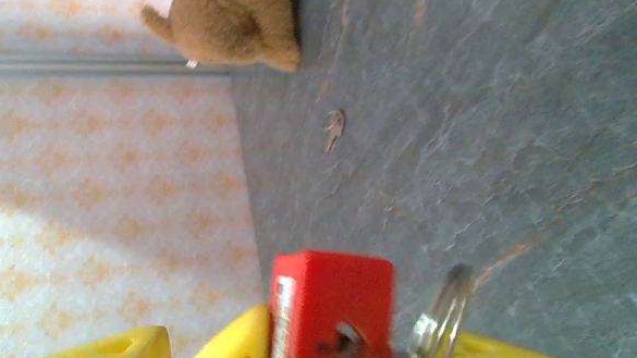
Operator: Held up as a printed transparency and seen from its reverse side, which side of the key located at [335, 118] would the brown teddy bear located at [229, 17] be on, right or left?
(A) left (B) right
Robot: B
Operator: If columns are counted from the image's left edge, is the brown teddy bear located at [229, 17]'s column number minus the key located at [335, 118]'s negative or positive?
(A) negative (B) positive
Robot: A
